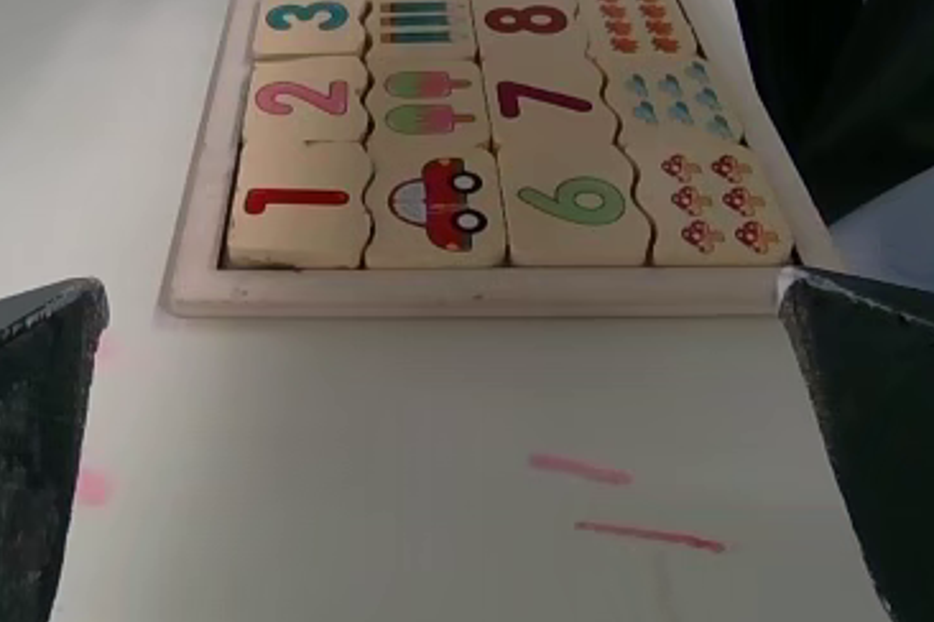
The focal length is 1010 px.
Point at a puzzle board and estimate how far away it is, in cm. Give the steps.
Position in the image: (470, 115)
Edge pixels: (210, 98), (756, 98)
Size in the image = 756 - 210 = 546 px
True size: about 13.0 cm
Depth = focal length * true size / size in the image = 1010 * 13.0 / 546 = 24.0 cm
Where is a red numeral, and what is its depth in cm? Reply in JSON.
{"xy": [261, 197], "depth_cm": 21.0}
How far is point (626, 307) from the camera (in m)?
0.189
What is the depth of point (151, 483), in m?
0.163
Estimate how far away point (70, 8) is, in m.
0.283
